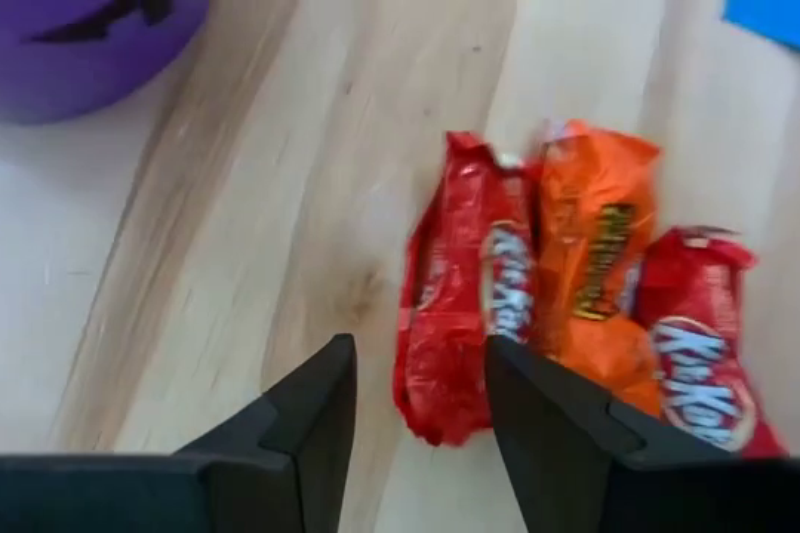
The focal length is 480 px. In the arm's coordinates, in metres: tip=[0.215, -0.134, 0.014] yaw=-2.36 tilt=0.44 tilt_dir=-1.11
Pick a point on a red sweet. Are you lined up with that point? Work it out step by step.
Red sweet: pixel (462, 333)
Going straight down, the gripper lands at: (419, 352)
Error right in the image ~ 0.010 m
Error up in the image ~ 0.004 m
Image right, in the arm's axes = (cos(yaw), sin(yaw)) = (cos(-2.36), sin(-2.36)) = (-0.710, -0.704)
Image up, in the arm's axes = (-sin(yaw), cos(yaw)) = (0.704, -0.710)
Move = error right * image right + error up * image up = 0.010 * (-0.710, -0.704) + 0.004 * (0.704, -0.710) = (-0.004, -0.010) m
Goal = tip + move = (0.215, -0.134) + (-0.004, -0.010) = (0.211, -0.144) m
Distance to move = sqrt((-0.004)**2 + (-0.010)**2) = 0.011 m
Lined up (within 0.02 m)? 0.011 < 0.02, so yes
